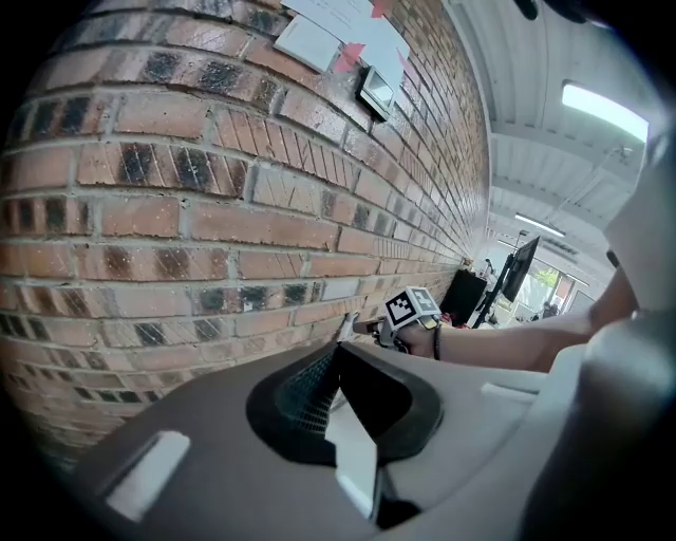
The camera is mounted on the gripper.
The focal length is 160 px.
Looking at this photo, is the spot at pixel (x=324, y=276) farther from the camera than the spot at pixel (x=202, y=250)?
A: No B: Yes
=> B: Yes
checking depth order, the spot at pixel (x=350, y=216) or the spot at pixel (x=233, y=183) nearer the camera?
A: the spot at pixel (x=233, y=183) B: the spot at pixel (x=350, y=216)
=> A: the spot at pixel (x=233, y=183)
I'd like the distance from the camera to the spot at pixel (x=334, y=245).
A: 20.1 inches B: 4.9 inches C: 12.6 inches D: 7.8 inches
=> C: 12.6 inches
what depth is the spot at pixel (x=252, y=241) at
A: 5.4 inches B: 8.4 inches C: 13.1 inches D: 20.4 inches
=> B: 8.4 inches
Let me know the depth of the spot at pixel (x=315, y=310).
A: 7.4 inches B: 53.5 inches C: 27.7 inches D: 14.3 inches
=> D: 14.3 inches
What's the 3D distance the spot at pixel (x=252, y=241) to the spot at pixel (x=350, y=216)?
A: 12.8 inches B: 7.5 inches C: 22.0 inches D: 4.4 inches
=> B: 7.5 inches
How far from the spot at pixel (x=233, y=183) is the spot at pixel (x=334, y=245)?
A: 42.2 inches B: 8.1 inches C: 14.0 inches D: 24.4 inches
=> B: 8.1 inches
